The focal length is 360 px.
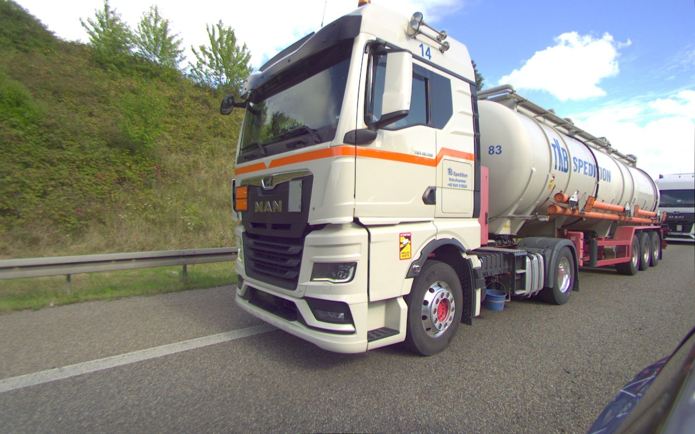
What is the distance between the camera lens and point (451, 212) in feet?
13.1

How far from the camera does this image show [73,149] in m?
11.0

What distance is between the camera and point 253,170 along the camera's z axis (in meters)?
4.26

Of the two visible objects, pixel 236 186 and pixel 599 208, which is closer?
pixel 236 186

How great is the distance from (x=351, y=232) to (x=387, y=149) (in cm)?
83

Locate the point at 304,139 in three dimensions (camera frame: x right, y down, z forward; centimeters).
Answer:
(-37, -68, 342)

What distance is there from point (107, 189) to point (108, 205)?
0.63m

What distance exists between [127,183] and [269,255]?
10.2 meters

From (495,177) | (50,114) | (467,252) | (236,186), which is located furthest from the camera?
(50,114)

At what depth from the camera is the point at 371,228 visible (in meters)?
3.26

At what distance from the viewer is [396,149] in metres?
3.39

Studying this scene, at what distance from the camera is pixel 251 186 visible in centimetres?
434

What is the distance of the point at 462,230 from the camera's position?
407 cm

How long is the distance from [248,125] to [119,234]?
7694 millimetres

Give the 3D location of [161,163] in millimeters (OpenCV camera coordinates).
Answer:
(-7083, -1858, 14077)

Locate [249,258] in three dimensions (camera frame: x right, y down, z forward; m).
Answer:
(-1.15, 0.55, 4.43)

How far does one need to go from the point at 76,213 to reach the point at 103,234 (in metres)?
0.88

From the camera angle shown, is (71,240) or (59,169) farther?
(59,169)

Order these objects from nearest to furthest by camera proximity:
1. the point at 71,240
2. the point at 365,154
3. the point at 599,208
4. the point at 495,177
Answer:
the point at 365,154, the point at 495,177, the point at 599,208, the point at 71,240

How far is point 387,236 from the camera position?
3314 millimetres

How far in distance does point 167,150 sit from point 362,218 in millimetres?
14987

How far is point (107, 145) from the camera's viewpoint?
13604 millimetres

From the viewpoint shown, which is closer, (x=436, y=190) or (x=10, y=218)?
(x=436, y=190)
